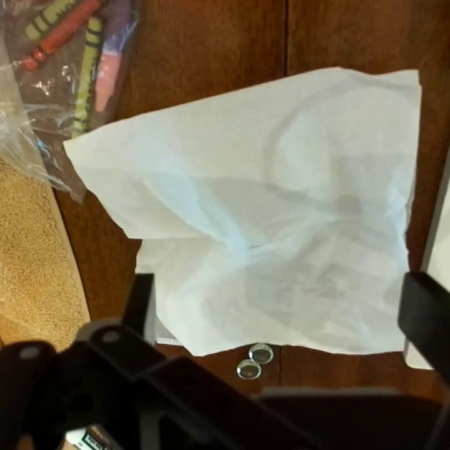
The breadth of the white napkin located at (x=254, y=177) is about 18.2 cm.
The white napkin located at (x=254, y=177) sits 27.6 cm from the camera.
